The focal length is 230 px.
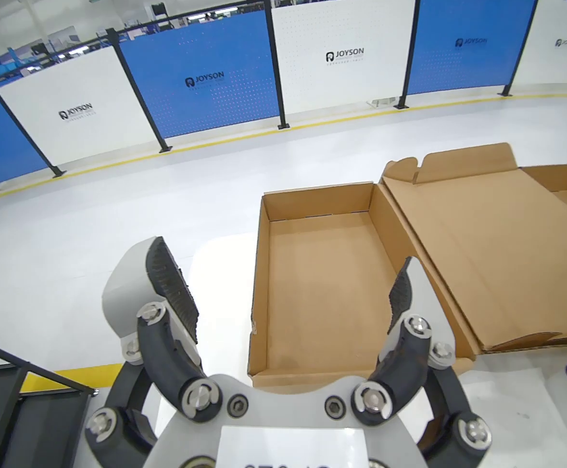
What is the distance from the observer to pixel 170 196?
6.108ft

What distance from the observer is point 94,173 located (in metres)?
2.373

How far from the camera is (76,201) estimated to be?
2.007 metres

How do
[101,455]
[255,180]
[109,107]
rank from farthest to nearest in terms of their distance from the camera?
[109,107], [255,180], [101,455]

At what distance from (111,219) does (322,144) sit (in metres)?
1.906

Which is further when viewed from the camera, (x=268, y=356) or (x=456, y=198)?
(x=456, y=198)

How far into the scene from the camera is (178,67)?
214.1cm

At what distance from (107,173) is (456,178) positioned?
2.898 meters

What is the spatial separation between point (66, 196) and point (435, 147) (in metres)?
3.392

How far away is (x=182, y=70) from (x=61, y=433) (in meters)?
2.693

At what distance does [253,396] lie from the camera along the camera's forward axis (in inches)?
3.02

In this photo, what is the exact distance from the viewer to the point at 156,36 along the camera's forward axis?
1.964m

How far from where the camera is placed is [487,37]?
2.187m

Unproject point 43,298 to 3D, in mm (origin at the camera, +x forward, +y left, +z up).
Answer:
(1252, 1423, -377)

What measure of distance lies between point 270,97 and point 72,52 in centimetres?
195.0

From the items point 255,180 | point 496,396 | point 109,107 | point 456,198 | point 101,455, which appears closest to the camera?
point 101,455

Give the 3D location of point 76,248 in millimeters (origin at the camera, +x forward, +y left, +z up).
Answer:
(1544, 1457, -98)

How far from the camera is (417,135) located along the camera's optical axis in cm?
211.0

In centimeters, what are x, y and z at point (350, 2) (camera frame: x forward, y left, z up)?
(198.2, -59.7, 205.8)

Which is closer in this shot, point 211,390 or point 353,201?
point 211,390

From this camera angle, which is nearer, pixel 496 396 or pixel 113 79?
pixel 496 396

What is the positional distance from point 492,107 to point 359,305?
3395 mm

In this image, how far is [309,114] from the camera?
102.89 inches
